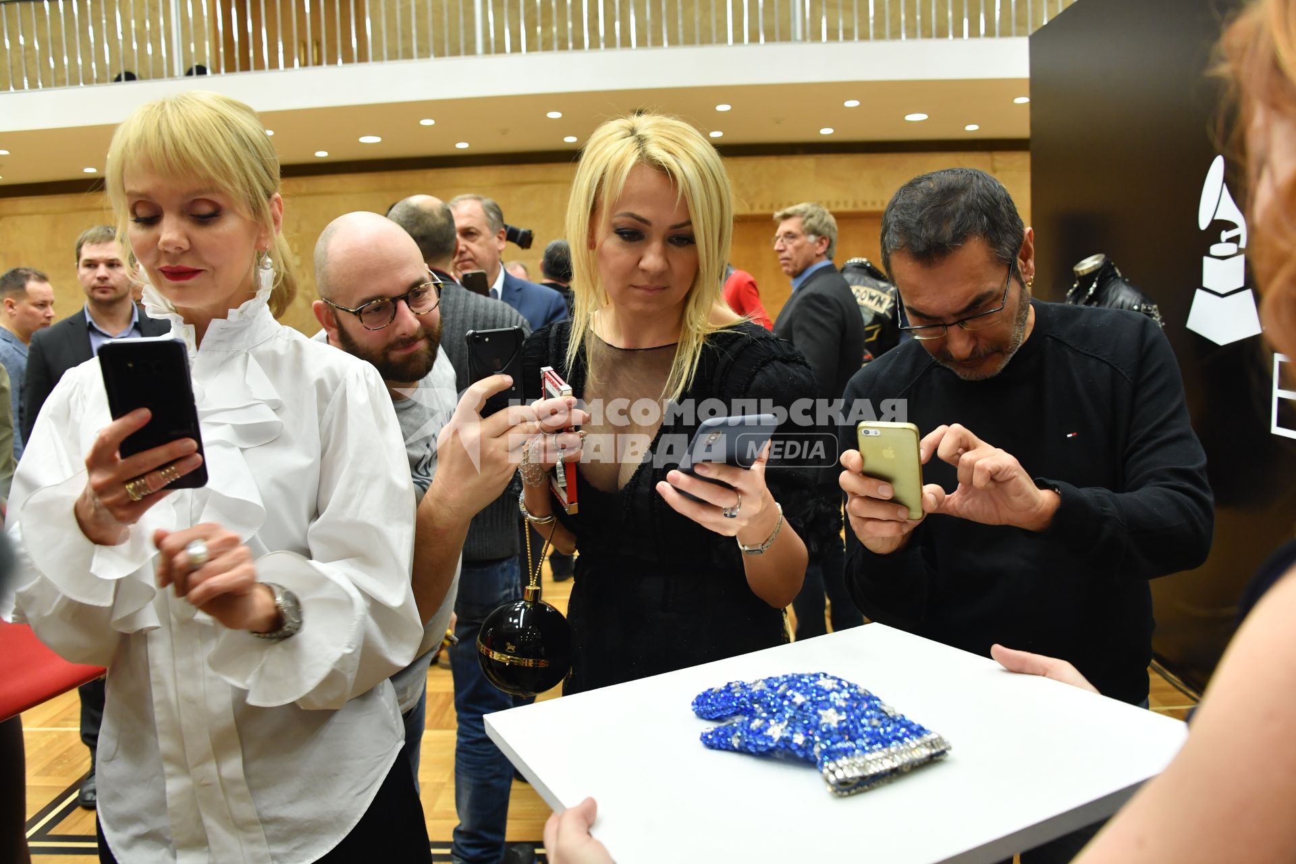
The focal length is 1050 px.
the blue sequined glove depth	3.0 feet
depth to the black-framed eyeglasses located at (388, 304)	4.6 feet
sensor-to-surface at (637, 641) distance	4.2 feet
